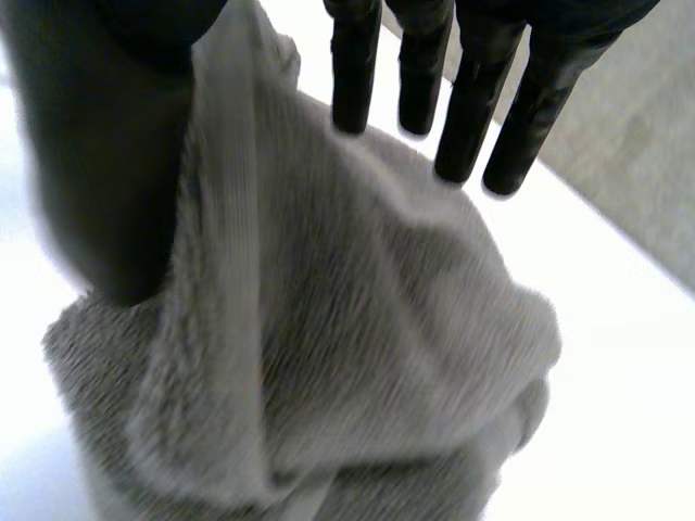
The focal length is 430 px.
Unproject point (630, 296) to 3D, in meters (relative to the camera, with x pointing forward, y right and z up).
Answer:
(0.457, 0.309, -0.043)

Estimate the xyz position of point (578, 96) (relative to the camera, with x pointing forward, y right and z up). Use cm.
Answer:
(61.2, 33.8, 23.2)

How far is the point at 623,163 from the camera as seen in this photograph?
58.8cm

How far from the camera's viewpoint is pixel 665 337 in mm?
429

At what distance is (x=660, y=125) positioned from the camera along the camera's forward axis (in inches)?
21.74

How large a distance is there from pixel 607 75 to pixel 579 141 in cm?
9.2

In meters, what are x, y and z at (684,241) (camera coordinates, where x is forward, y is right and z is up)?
(0.555, 0.447, 0.020)

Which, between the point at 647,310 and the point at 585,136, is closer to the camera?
the point at 647,310

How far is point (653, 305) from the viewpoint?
46.8 cm

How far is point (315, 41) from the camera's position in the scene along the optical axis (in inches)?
20.82

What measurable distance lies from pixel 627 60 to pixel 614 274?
30.5 centimetres

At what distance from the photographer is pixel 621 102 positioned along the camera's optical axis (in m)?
0.58

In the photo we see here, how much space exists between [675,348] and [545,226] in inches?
6.80

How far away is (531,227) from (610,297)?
10.6 centimetres

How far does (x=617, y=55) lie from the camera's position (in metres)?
0.57

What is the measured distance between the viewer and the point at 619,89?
1.892 feet

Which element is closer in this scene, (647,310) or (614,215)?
(647,310)

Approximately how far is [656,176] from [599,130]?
0.317ft

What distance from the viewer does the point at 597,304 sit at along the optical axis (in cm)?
41.8

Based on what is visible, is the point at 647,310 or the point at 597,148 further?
the point at 597,148

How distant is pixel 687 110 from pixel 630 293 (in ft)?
0.86
